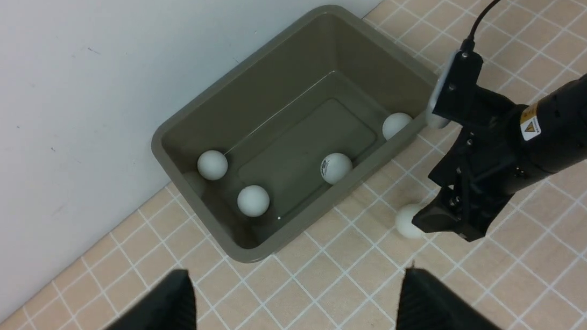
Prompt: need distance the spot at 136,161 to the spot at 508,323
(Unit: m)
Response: approx. 0.467 meters

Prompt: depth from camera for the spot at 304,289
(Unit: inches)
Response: approx. 22.0 inches

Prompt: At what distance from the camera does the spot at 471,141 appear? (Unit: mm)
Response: approx. 424 millimeters

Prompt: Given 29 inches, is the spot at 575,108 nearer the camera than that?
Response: yep

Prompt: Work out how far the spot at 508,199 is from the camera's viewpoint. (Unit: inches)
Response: approx. 16.7 inches

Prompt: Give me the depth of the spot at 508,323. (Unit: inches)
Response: approx. 19.5 inches

